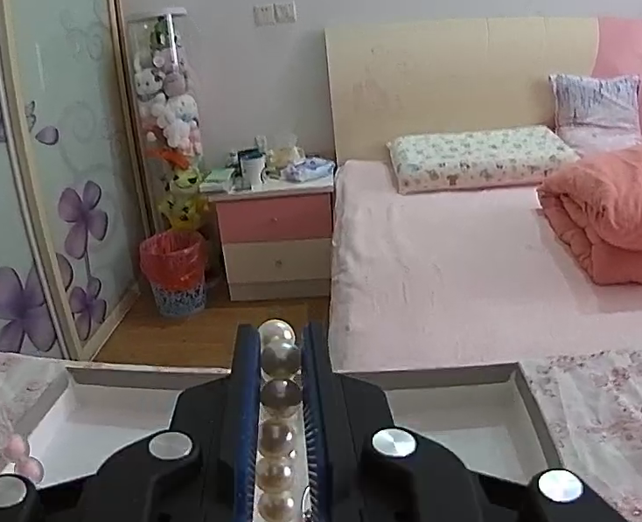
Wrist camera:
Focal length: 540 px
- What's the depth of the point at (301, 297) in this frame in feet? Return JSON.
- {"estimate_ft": 7.0}
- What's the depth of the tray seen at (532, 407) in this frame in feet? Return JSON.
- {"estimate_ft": 1.0}
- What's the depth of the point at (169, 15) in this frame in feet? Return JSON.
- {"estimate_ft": 6.3}
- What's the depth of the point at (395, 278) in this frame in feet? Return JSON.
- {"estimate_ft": 4.1}
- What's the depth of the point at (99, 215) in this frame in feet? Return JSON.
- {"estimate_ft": 6.4}
